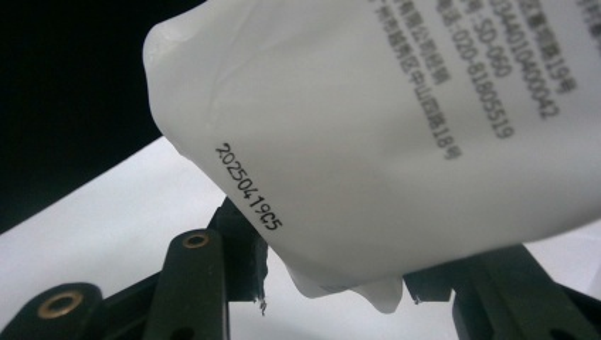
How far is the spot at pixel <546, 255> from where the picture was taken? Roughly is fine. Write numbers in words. Seventeen centimetres
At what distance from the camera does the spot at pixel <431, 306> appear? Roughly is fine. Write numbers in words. Sixteen centimetres
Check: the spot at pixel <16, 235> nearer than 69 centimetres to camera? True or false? True
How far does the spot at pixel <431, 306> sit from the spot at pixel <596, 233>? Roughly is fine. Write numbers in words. Eleven centimetres
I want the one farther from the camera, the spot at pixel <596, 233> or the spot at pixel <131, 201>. The spot at pixel <131, 201>
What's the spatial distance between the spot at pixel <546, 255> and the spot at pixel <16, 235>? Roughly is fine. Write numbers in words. Forty-three centimetres
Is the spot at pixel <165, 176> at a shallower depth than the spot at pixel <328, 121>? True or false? False
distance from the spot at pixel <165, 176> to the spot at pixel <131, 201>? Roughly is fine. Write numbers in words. Four centimetres
